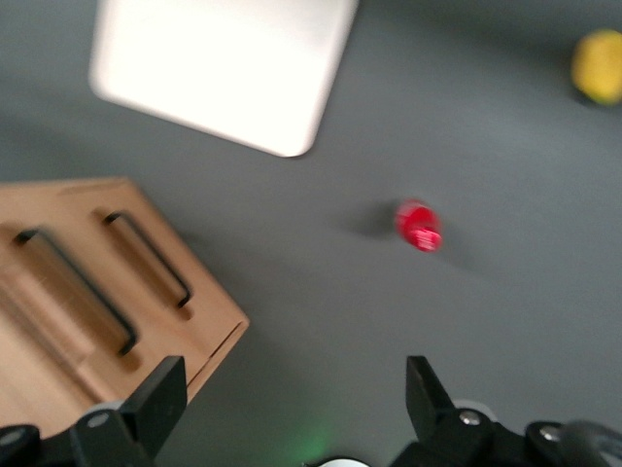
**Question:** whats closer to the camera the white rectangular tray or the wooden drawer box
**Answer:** the wooden drawer box

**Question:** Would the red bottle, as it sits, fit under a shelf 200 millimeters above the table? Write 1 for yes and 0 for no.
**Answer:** 1

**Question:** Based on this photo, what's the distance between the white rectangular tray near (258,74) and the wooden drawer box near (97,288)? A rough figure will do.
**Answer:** 381 millimeters

